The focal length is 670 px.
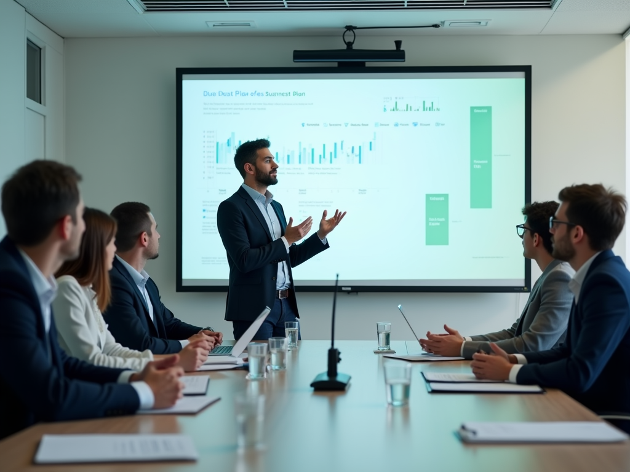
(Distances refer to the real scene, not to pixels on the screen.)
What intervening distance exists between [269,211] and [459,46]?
85.4 inches

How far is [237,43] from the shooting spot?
17.2 feet

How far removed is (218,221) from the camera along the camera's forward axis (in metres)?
3.85

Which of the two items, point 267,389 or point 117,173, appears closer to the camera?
point 267,389

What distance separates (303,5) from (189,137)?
4.37 ft

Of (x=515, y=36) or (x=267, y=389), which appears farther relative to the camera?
(x=515, y=36)

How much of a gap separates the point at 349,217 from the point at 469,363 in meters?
2.64

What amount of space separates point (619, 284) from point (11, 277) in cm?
172

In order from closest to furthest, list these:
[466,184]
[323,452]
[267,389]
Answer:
1. [323,452]
2. [267,389]
3. [466,184]

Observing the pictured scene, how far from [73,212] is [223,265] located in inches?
136

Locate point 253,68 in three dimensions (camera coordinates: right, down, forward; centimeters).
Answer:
(-47, -127, 511)

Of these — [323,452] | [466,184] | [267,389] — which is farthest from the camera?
[466,184]

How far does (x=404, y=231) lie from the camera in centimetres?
513

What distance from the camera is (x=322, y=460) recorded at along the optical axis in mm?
1365

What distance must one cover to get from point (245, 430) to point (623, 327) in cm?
129

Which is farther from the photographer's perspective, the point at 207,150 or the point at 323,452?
the point at 207,150

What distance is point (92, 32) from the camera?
204 inches

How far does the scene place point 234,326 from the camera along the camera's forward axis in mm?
4004

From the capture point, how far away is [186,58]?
17.3ft

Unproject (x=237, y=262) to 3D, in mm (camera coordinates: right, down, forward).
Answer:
(-423, 147, 3699)

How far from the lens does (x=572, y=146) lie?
5129 millimetres

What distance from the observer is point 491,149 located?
509 centimetres

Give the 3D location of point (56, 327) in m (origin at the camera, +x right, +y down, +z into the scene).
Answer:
(-0.84, 0.30, 2.20)
